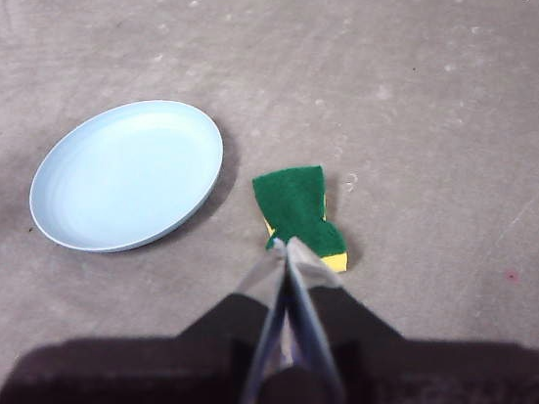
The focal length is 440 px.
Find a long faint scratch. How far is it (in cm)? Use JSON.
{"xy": [521, 212], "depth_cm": 39.0}
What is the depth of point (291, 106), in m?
0.522
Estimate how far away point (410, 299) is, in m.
0.355
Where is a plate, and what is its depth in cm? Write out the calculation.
Pixel: (126, 178)
Endpoints: (35, 222), (218, 131)
Size in the image = sqrt((218 - 35)^2 + (222 - 131)^2) = 204 px
Real size: about 20.1 cm
Distance = focal length * real size / size in the image = 440 * 20.1 / 204 = 43.4 cm
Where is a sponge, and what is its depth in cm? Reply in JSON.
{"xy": [290, 194], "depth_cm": 39.4}
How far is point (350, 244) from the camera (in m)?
0.394
